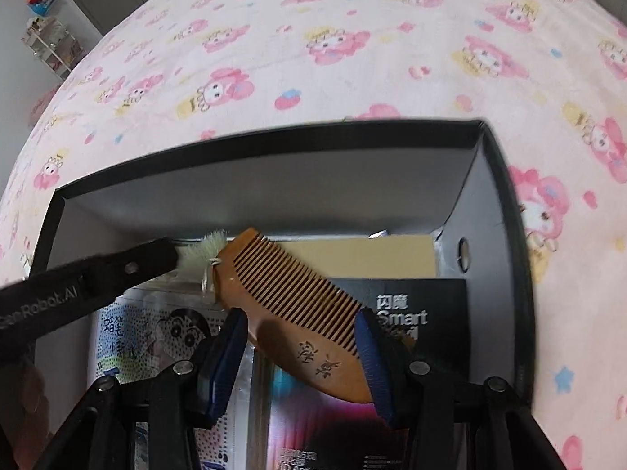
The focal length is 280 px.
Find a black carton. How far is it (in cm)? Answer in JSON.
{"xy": [421, 322], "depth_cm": 12.5}
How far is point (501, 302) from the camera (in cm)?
8.3
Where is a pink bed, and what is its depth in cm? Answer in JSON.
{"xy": [349, 25], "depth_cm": 28.1}
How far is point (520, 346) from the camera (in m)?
0.064
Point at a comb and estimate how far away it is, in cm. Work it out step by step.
Pixel: (300, 317)
Opposite edges: (271, 361), (328, 279)
Size in the image = sqrt((328 - 271)^2 + (361 - 279)^2) = 100 px
True size ≈ 5.1 cm
Depth = focal length * true size / size in the image = 280 * 5.1 / 100 = 14.3 cm
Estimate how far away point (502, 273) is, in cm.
8.4
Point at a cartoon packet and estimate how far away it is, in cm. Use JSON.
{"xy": [160, 331], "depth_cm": 16.3}
